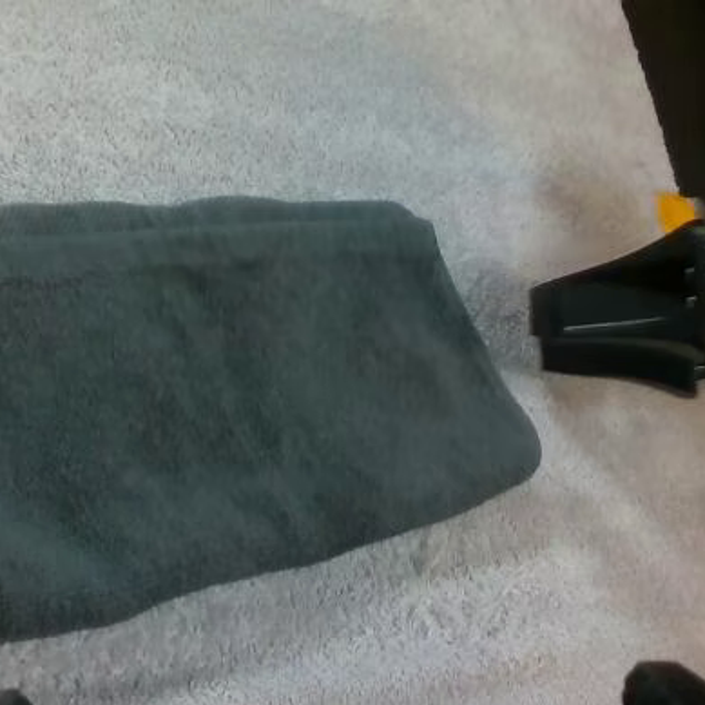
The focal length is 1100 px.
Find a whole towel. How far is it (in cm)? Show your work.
Pixel: (153, 401)
Opposite edges: (134, 206), (202, 588)
Span in pixels = sqrt((202 - 134)^2 + (588 - 206)^2) = 388 px
Real span: about 14.0 cm
Distance from the camera = focal length * real span / span in pixels = 1100 * 14.0 / 388 = 39.7 cm
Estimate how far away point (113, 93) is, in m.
0.41
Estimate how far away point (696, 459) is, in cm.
60.0
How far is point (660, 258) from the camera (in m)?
0.45
